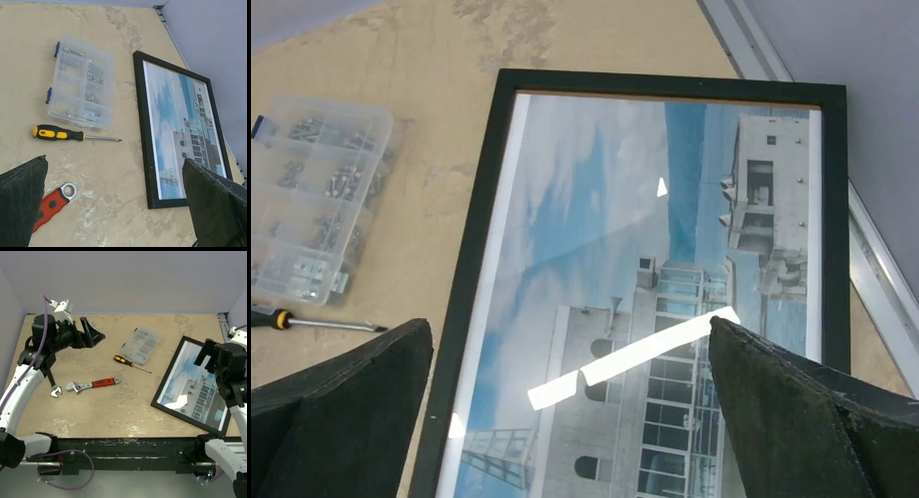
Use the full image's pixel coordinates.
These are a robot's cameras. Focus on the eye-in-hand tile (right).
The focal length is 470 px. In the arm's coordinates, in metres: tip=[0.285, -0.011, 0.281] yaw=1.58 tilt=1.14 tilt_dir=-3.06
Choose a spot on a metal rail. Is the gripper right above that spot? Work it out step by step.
Metal rail: pixel (883, 295)
Where the gripper would land: (615, 375)
Error right in the picture ≈ 0.235 m
Error up in the picture ≈ 0.066 m
Picture right, in the arm's axes = (cos(yaw), sin(yaw)) = (cos(1.58), sin(1.58)) = (-0.009, 1.000)
Picture up, in the arm's axes = (-sin(yaw), cos(yaw)) = (-1.000, -0.009)
Move = error right × picture right + error up × picture up = 0.235 × (-0.009, 1.000) + 0.066 × (-1.000, -0.009) = (-0.068, 0.234) m
New position = tip + move = (0.285, -0.011) + (-0.068, 0.234) = (0.217, 0.223) m
Length of the move = √((-0.068)² + 0.234²) = 0.244 m
Lined up (within 0.02 m)? 0.244 ≥ 0.02, so no
